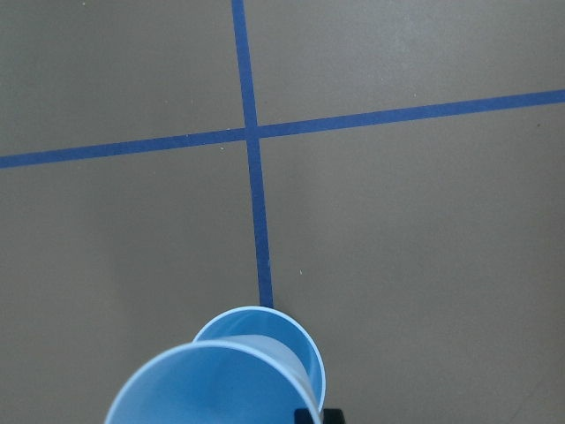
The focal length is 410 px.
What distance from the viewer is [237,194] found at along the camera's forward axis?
319 millimetres

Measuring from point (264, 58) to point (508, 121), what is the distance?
19.7 cm

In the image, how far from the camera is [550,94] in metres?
0.313

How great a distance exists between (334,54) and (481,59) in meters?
0.115

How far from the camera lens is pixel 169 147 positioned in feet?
1.075

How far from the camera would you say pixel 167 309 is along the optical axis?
311 mm

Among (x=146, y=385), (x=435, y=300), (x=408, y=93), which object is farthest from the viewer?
(x=408, y=93)

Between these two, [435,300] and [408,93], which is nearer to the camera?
[435,300]

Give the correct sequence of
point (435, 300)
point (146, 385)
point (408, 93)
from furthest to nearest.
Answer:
point (408, 93) → point (435, 300) → point (146, 385)

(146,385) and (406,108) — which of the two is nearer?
(146,385)

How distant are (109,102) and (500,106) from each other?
1.022 ft

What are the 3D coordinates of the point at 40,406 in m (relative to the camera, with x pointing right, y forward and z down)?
(-0.182, 0.307, 0.147)

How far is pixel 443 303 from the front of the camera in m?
0.300

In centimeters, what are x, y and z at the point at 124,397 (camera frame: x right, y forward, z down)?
(-7.1, 18.5, 8.4)

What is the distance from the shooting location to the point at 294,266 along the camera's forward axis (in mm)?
309

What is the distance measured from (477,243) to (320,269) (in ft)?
0.387

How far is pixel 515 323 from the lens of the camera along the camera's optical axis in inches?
11.60

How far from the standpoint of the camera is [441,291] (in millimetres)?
301

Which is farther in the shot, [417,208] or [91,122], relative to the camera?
[91,122]

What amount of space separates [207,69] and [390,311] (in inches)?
9.38

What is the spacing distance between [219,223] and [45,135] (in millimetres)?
164

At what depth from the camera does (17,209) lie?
1.079ft

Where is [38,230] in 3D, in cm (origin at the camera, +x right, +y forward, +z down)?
(-19.4, 32.5, 1.5)
